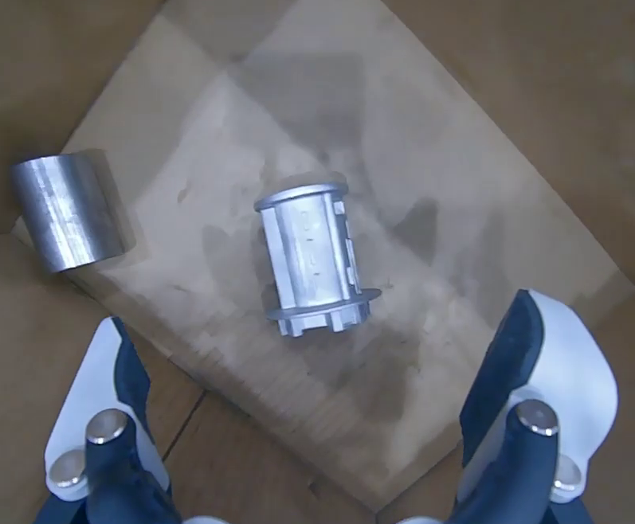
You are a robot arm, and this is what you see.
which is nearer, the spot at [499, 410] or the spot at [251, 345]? Of the spot at [499, 410] and the spot at [251, 345], the camera is closer to the spot at [499, 410].
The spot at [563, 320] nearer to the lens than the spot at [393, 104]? yes
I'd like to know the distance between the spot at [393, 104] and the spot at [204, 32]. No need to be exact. The segment joining the spot at [393, 104] and the spot at [204, 32] has a length of 104 mm.
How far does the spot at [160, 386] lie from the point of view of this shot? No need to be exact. The depth of the spot at [160, 386] is 209 mm.
